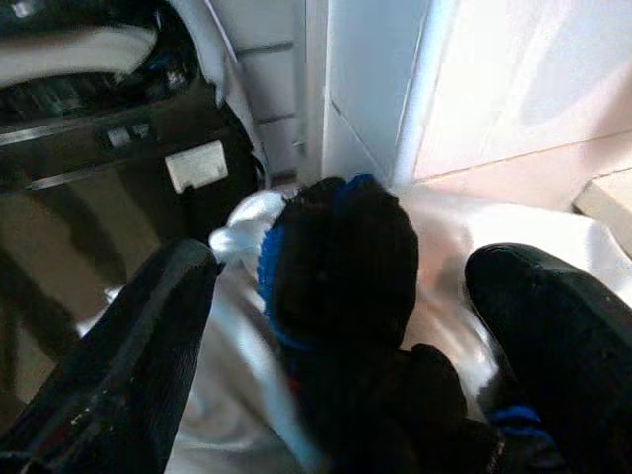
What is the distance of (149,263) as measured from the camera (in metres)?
0.08

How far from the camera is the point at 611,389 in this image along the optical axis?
0.200 feet

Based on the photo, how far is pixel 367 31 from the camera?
242 mm

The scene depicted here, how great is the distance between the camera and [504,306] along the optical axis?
0.294ft

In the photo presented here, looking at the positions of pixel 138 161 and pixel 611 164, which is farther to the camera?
pixel 138 161

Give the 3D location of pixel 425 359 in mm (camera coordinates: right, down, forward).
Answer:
(30, 35, 108)

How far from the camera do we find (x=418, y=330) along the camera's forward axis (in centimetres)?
13.7

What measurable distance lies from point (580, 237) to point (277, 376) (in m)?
0.16

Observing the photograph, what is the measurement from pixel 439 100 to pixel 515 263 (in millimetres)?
168

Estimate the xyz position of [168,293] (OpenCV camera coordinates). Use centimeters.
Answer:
(-2.7, 1.2, 7.2)

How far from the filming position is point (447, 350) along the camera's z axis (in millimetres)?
131

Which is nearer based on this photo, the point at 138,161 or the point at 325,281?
the point at 325,281

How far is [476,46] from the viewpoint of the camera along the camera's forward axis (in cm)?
21.1

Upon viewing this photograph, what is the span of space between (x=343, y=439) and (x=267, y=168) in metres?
0.48

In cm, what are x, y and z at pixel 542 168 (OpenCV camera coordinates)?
(17.8, -4.8, 31.0)

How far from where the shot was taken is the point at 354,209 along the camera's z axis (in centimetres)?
13.2

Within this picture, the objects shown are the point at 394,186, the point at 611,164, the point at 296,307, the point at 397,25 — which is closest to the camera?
the point at 296,307

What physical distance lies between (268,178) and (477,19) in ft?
1.26

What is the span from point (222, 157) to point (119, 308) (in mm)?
420

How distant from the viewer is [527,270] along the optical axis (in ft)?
0.27

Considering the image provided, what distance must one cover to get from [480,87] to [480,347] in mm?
164

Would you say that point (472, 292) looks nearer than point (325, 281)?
Yes

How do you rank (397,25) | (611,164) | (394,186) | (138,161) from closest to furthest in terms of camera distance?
1. (397,25)
2. (394,186)
3. (611,164)
4. (138,161)
